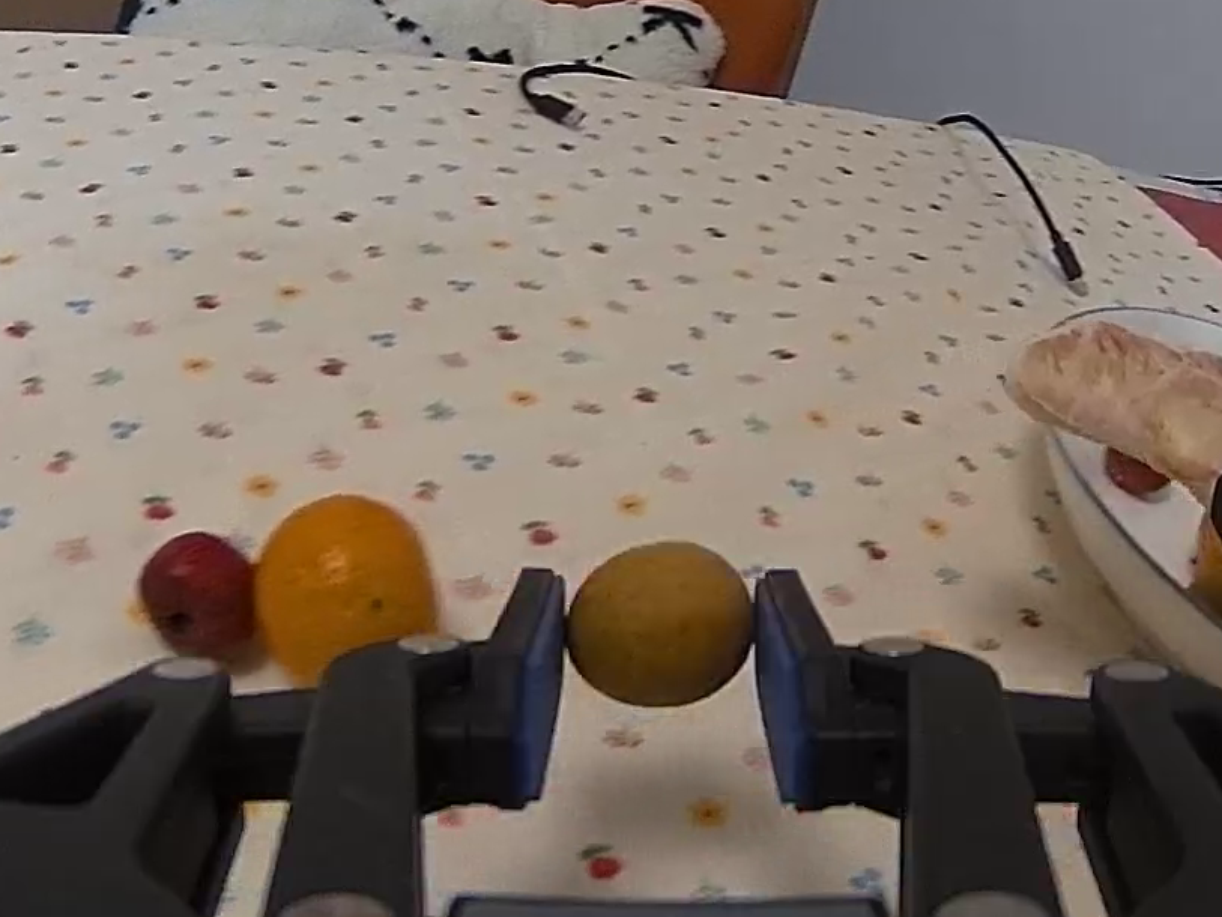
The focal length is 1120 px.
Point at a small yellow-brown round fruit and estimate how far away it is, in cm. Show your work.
Position in the image: (660, 626)
Edges: (660, 541), (660, 708)
Apparent size = 708 - 541 = 167 px
True size ≈ 2.3 cm
Depth = focal length * true size / apparent size = 1120 * 2.3 / 167 = 15.4 cm
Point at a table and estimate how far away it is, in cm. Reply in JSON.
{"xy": [78, 292], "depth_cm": 29.1}
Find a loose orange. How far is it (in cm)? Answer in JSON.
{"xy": [344, 585], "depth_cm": 19.0}
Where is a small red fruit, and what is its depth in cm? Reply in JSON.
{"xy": [199, 593], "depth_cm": 19.3}
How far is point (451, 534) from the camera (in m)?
0.253
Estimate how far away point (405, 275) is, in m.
0.346
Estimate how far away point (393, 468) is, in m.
0.267
